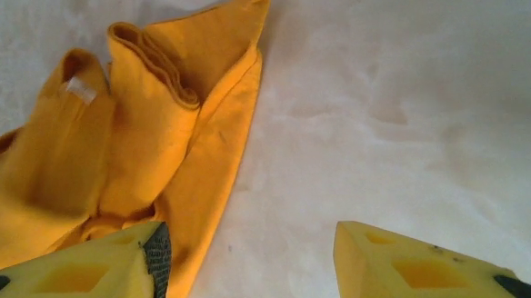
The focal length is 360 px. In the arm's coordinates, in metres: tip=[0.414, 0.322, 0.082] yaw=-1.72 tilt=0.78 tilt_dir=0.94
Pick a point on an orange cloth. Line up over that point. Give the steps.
Orange cloth: pixel (145, 150)
Spot straight below the gripper: (360, 176)
Error right in the image ≈ -0.111 m
Error up in the image ≈ -0.002 m
Image right, in the arm's axes = (cos(yaw), sin(yaw)) = (cos(-1.72), sin(-1.72)) = (-0.149, -0.989)
Image up, in the arm's axes = (-sin(yaw), cos(yaw)) = (0.989, -0.149)
Move = error right · image right + error up · image up = -0.111 · (-0.149, -0.989) + (-0.002) · (0.989, -0.149) = (0.015, 0.110) m
Target = tip + move = (0.414, 0.322) + (0.015, 0.110) = (0.429, 0.432) m
Length of the move = √(0.015² + 0.110²) = 0.111 m
Lined up to begin with (within 0.02 m)? 0.111 ≥ 0.02, so no
